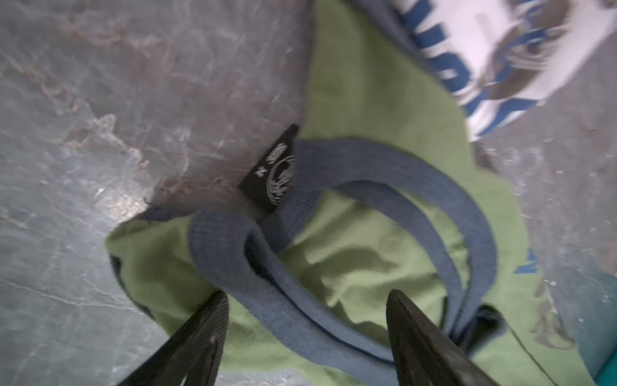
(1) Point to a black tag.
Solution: 272,170
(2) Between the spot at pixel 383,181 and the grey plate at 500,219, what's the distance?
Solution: grey plate not visible
